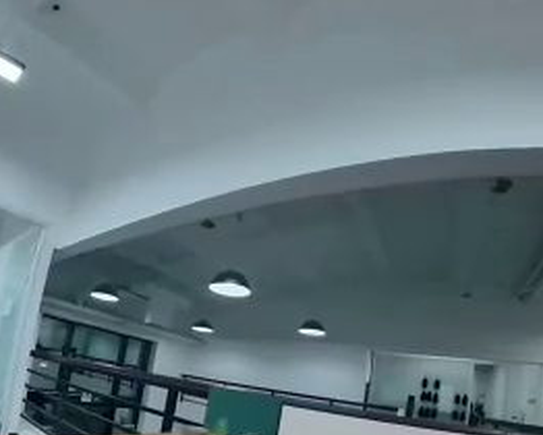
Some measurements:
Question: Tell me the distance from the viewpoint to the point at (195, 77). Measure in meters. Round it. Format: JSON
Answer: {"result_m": 2.9}

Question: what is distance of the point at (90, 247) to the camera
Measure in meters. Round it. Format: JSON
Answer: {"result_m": 2.8}

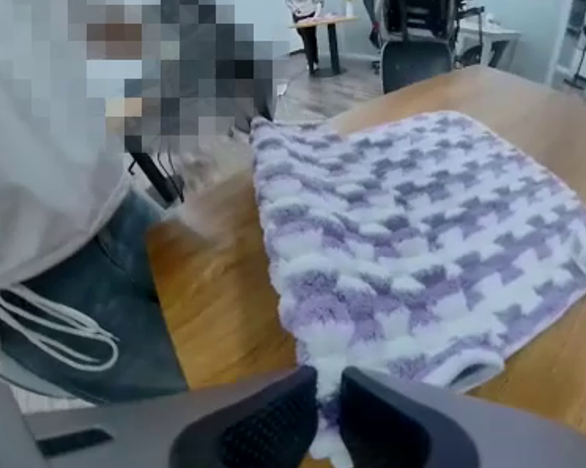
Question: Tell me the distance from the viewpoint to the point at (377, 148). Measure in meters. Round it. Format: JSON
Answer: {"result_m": 0.3}

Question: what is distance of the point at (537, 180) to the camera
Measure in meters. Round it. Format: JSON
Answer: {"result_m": 0.2}

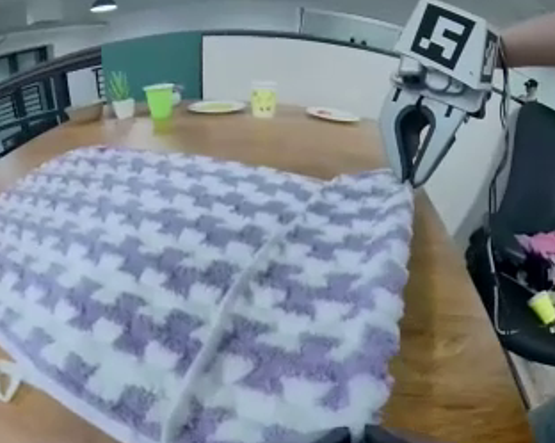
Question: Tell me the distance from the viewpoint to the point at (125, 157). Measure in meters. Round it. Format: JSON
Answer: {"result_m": 0.4}

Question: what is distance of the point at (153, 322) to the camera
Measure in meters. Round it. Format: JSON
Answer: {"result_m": 0.2}

